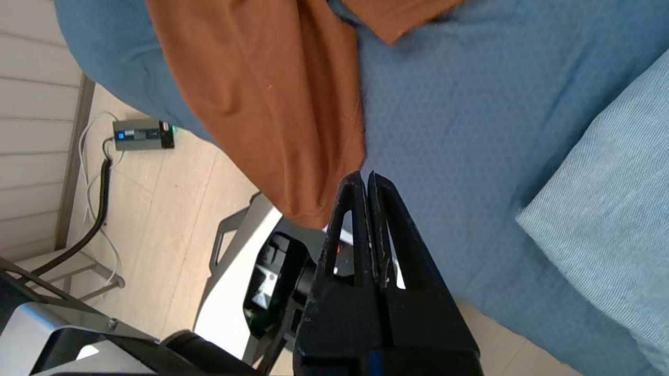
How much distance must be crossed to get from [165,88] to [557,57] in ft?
1.230

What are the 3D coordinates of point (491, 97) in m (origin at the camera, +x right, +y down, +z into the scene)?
(0.118, -0.070, 0.255)

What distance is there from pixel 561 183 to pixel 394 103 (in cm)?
13.7

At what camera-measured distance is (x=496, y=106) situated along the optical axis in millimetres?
255

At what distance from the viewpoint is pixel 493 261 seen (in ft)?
0.926

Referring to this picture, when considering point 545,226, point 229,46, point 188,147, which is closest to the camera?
point 545,226

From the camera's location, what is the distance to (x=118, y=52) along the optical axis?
379mm

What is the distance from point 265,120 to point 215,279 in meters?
0.621

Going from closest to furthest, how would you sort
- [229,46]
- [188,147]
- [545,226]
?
[545,226], [229,46], [188,147]

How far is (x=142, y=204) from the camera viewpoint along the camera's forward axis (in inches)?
47.69

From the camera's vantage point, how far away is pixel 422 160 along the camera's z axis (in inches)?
11.21

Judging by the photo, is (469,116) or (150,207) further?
(150,207)

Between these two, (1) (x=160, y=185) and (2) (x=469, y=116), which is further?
(1) (x=160, y=185)

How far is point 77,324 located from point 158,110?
247 mm

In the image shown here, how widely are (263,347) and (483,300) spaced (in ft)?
2.210

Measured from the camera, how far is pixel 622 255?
20.3 cm

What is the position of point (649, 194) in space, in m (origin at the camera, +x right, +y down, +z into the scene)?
(0.187, 0.003, 0.198)

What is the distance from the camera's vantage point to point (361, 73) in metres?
0.289

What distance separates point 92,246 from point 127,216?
0.264 meters

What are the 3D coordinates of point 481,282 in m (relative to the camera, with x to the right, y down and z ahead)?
(0.127, 0.082, 0.294)

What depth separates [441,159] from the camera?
27.9cm

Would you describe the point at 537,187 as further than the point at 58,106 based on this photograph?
No

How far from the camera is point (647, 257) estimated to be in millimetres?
198
